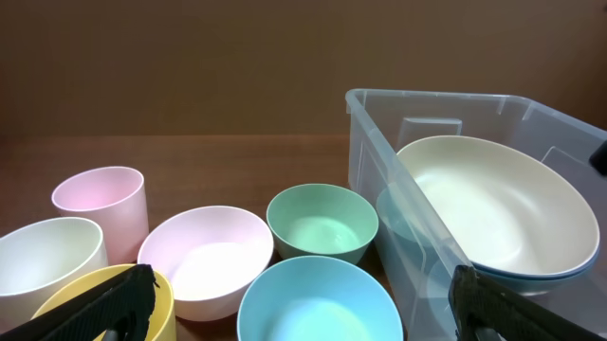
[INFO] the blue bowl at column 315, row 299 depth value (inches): 10.9
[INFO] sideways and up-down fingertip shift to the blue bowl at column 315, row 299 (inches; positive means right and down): +0.4, +6.1
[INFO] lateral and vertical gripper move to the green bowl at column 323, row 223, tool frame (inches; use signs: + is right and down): +0.9, +6.0
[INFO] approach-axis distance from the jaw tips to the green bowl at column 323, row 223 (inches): 9.6
